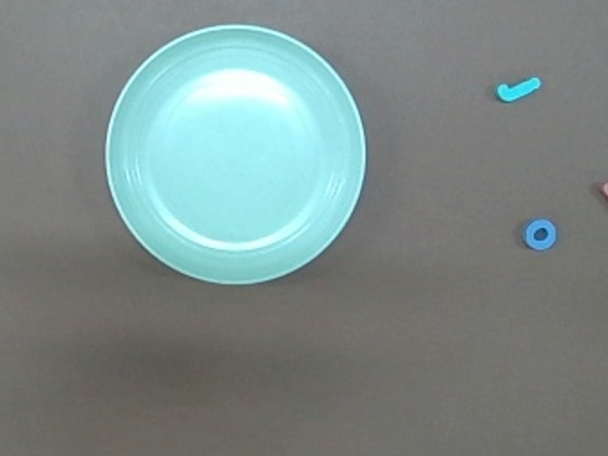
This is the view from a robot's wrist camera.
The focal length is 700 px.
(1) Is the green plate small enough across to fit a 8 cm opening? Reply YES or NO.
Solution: NO
